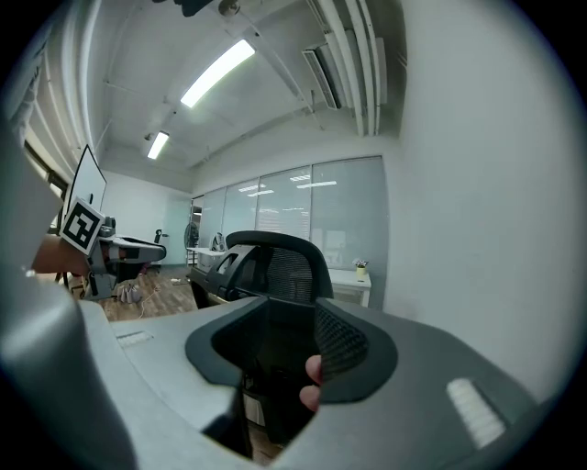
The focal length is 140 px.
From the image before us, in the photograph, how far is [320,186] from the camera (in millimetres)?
1959

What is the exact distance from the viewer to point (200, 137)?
2.460 metres

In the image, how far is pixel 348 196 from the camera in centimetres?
176.6

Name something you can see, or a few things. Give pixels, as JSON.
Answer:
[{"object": "backrest", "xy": [276, 262]}]

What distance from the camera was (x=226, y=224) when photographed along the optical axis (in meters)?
2.886

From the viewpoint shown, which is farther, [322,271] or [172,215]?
[172,215]

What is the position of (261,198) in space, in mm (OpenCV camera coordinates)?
(-548, -612, 2464)

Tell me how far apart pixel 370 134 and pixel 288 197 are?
1.566 meters

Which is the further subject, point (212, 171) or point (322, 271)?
point (212, 171)

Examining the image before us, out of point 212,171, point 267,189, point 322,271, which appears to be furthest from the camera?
point 212,171

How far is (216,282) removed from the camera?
21.3cm

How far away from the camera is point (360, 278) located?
51.06 inches

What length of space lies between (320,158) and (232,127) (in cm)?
192.1

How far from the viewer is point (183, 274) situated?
309.2 cm

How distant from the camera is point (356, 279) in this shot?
127.5 centimetres

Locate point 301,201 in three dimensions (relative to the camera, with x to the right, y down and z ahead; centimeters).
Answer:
(14.2, -47.1, 209.2)

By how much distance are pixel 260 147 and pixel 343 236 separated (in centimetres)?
240.5

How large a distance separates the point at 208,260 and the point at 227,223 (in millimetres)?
967
